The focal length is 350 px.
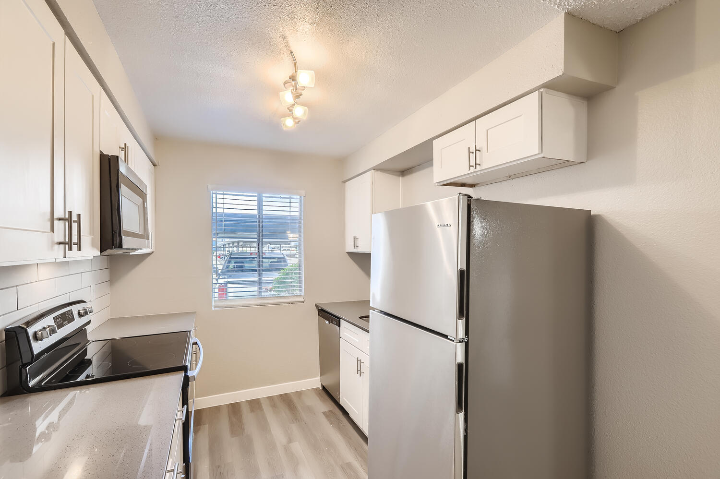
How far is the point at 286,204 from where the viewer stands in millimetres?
3594

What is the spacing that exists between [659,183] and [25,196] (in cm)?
214

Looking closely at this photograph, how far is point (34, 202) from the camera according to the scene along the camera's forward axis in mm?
942

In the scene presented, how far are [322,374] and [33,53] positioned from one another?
3221 millimetres

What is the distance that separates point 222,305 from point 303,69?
2.32 meters

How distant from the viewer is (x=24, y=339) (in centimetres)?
133

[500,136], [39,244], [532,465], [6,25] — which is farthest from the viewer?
[500,136]

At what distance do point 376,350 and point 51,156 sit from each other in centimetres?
164

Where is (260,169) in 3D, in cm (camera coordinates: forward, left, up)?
(347, 98, 69)

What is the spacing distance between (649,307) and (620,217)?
397 millimetres

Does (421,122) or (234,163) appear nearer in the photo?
(421,122)

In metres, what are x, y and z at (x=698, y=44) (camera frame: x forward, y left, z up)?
(1.32, -1.27, 0.73)

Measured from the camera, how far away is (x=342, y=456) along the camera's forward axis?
95.8 inches

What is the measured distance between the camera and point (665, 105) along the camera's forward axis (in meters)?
1.42

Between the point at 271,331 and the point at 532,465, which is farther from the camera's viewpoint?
the point at 271,331

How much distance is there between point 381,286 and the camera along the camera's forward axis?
6.38 feet

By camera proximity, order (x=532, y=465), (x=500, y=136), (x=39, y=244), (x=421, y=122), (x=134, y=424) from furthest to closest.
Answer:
(x=421, y=122), (x=500, y=136), (x=532, y=465), (x=134, y=424), (x=39, y=244)

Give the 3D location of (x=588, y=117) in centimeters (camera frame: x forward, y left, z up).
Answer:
(169, -110, 59)

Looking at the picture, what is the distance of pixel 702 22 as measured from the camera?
1309mm

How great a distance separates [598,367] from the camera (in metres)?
1.63

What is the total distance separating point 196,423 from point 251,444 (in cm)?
62

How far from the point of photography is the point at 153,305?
119 inches

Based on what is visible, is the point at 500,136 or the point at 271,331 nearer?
the point at 500,136
